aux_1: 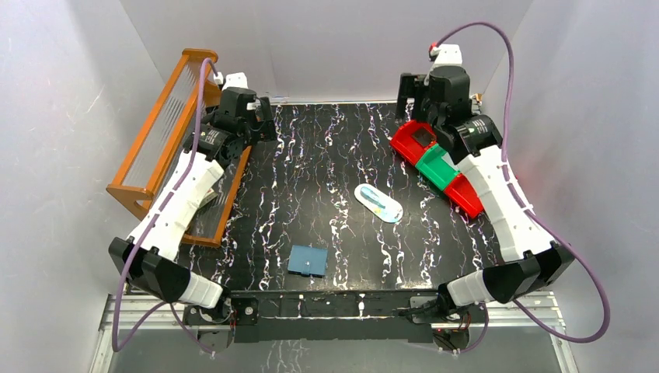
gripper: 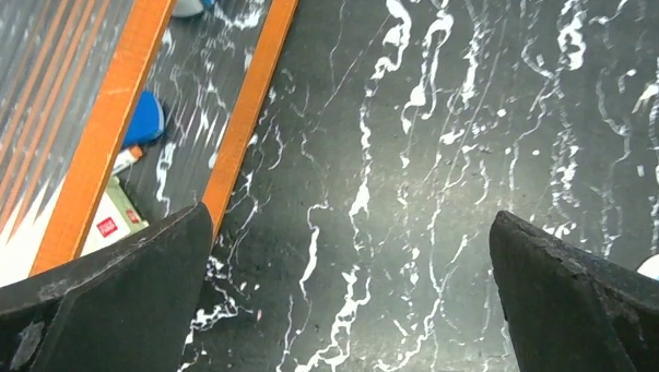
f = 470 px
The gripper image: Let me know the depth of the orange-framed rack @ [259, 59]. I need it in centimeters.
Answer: That's 41.2 cm.
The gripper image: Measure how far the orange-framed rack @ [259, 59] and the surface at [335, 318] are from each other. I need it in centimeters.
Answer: About 23.7 cm.
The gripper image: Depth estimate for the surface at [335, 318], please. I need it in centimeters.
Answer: 42.2 cm or so.
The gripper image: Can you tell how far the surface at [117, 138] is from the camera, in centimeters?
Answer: Maybe 25.1 cm.
